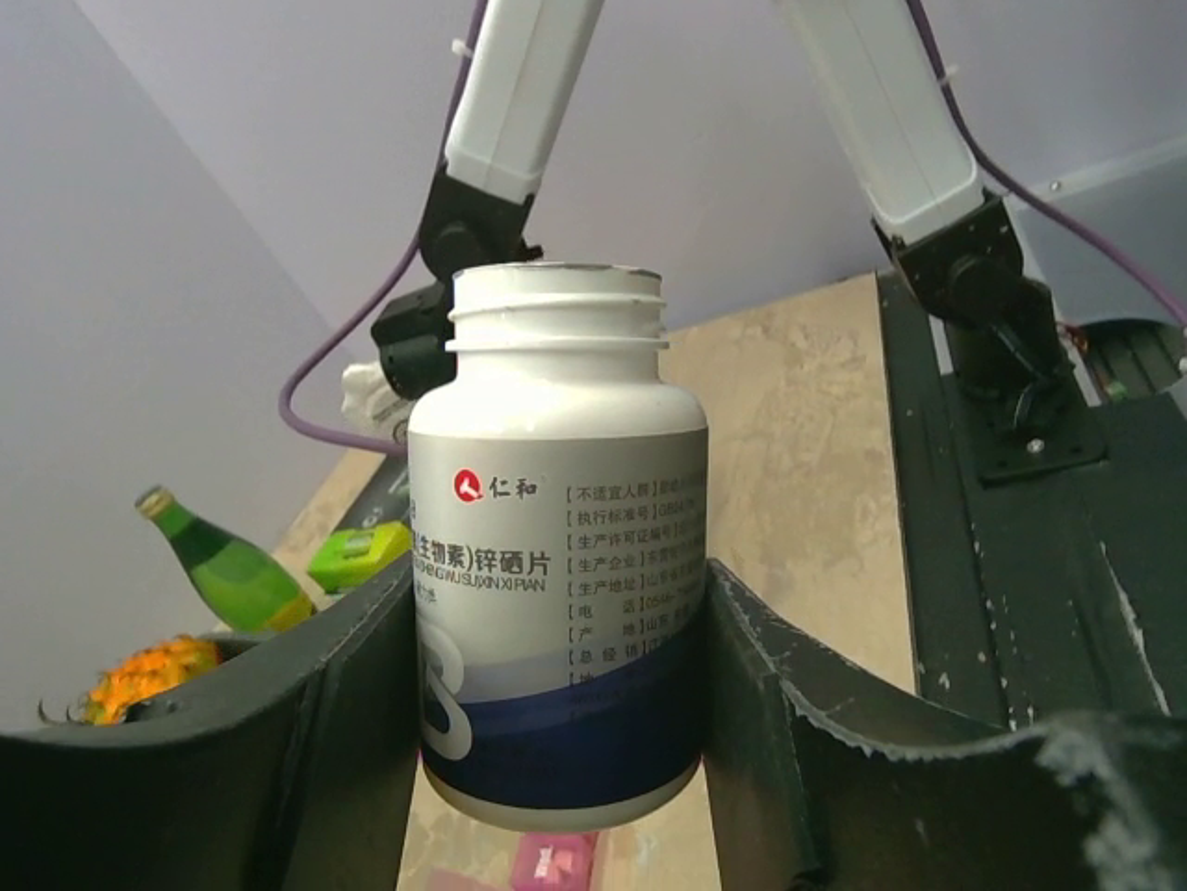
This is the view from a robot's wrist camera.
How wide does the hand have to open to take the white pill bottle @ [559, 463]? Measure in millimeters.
Around 46 millimeters across.
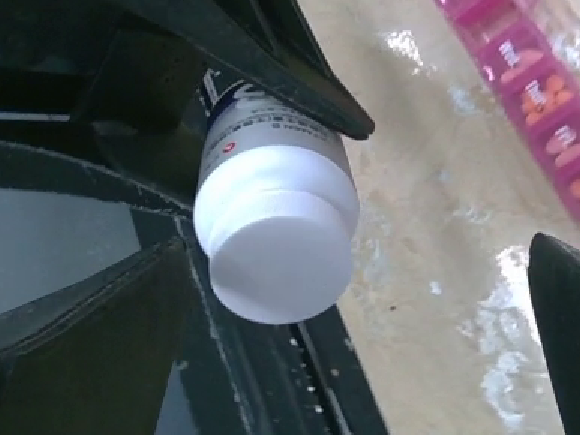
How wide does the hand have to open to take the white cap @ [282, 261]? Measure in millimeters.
Around 38 millimeters across.
